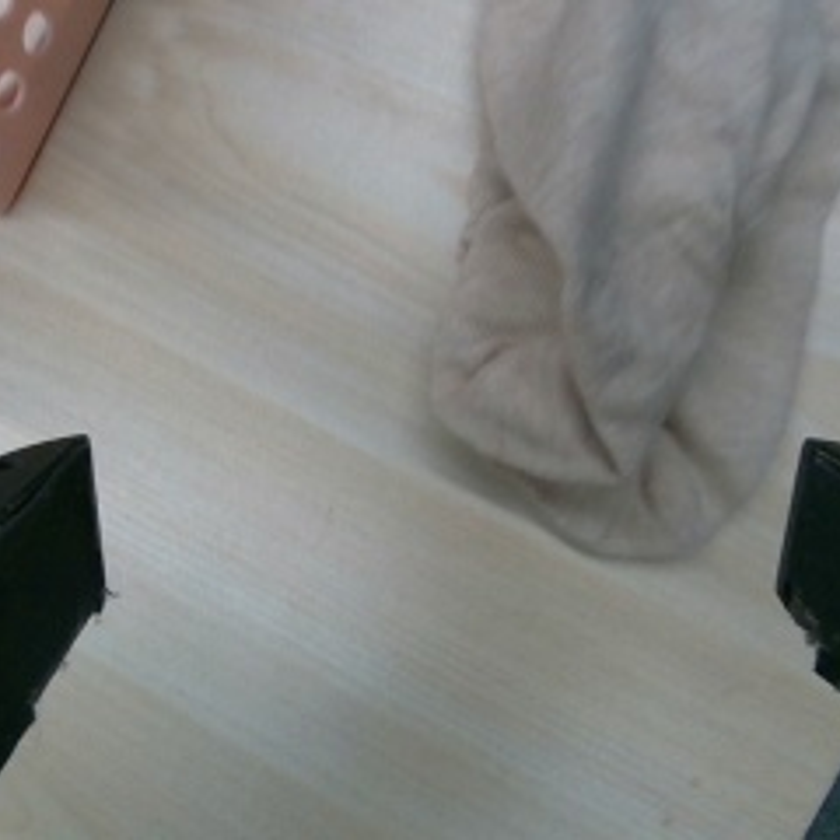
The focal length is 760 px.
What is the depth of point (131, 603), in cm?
19.7
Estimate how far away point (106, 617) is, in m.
0.197
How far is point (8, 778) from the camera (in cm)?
20.1
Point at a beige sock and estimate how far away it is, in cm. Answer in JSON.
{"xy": [677, 110], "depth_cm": 18.0}
